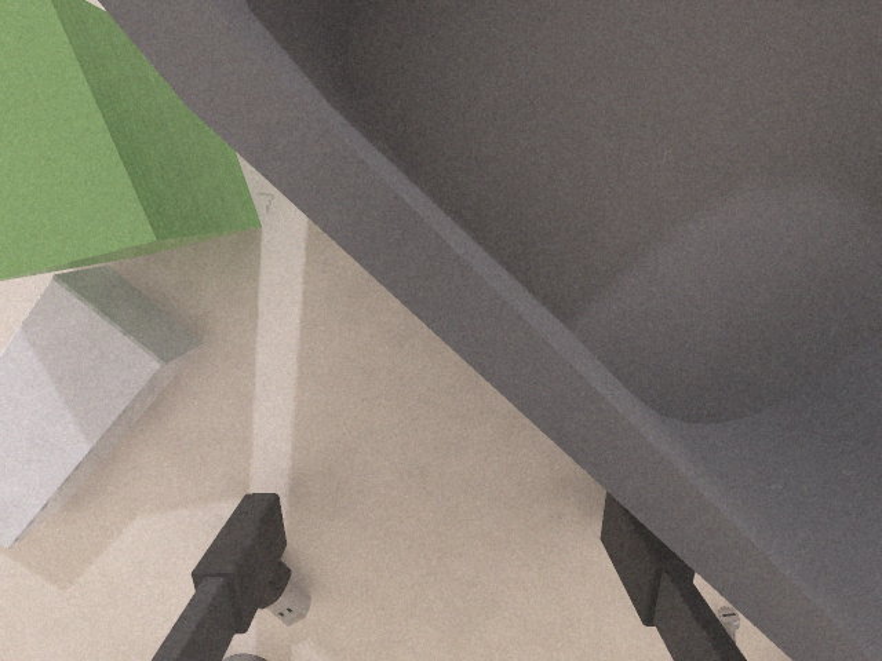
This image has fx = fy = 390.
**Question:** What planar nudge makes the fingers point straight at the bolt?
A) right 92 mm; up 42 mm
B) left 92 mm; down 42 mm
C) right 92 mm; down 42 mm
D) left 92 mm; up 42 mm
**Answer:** C

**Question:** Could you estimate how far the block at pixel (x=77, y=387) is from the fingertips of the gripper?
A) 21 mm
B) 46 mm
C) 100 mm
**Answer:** C

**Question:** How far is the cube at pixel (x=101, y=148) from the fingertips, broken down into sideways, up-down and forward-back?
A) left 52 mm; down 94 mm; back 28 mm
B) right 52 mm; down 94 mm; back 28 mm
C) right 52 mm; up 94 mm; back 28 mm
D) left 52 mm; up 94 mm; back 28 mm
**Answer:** D

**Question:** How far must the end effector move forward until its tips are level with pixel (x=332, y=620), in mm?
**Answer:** 12 mm

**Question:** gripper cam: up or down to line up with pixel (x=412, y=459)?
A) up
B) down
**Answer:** A

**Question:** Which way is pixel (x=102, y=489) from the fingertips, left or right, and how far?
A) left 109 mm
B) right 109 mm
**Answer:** A

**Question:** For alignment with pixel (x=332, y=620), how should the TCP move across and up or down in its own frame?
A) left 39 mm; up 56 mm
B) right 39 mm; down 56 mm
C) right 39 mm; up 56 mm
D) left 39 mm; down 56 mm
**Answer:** D

